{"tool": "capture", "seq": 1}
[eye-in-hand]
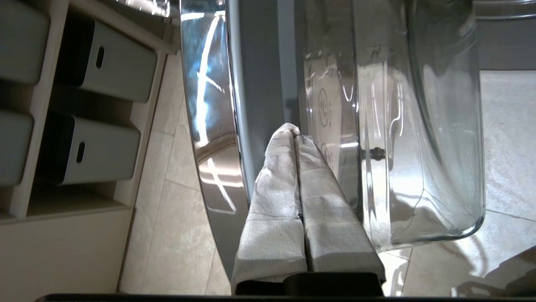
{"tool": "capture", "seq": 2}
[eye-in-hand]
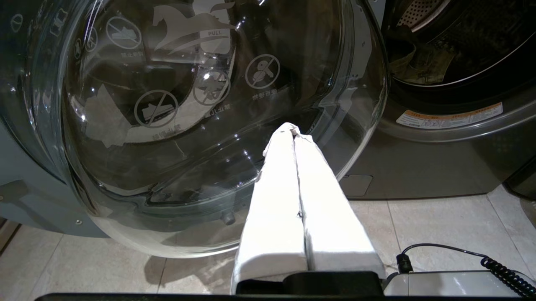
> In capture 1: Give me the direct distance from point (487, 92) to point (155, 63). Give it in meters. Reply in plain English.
Going straight from point (487, 92) to point (155, 63) covers 1.27m.
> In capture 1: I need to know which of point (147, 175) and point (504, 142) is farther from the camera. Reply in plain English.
Of point (147, 175) and point (504, 142), the one with the larger depth is point (147, 175).
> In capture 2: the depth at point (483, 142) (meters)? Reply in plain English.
Point (483, 142) has a depth from the camera of 0.68m.
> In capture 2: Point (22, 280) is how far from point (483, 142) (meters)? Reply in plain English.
The estimated distance from point (22, 280) to point (483, 142) is 1.28m.
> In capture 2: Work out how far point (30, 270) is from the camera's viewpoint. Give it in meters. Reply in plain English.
Measured from the camera, point (30, 270) is 0.77m away.
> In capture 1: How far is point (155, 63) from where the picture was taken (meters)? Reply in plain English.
Point (155, 63) lies at roughly 1.27m from the camera.
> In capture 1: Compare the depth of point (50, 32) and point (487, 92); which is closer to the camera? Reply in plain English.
In the depth comparison of point (50, 32) and point (487, 92), the closer one is point (487, 92).
